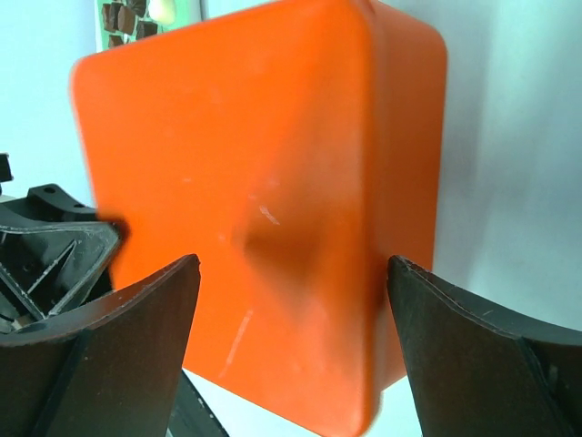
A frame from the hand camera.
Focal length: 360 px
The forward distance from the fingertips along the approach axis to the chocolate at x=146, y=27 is 36 cm.
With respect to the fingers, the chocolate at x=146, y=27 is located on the left.
